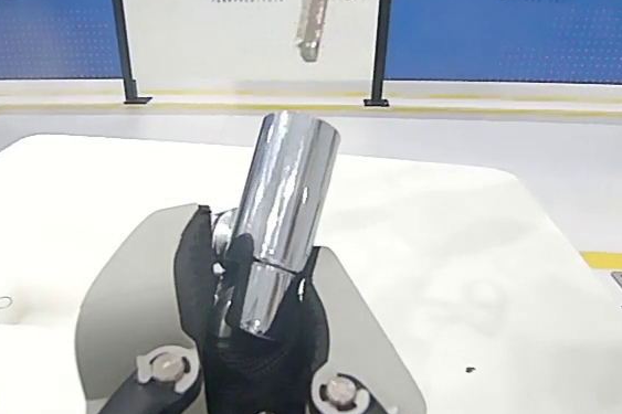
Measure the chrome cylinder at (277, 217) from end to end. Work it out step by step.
Actual size ≈ 5.1 cm
Edges: (247, 333), (305, 115)
Size in the image = √((305 - 247)² + (333 - 115)²) = 226 px
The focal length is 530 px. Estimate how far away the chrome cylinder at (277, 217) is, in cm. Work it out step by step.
Distance = focal length × actual size / size in the image = 530 × 5.1 / 226 = 12.0 cm
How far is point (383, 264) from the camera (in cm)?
42.4
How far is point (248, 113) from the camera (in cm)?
290.5
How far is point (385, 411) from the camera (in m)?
0.083
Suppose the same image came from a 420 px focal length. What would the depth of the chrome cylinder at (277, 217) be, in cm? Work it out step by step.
Distance = focal length × actual size / size in the image = 420 × 5.1 / 226 = 9.5 cm
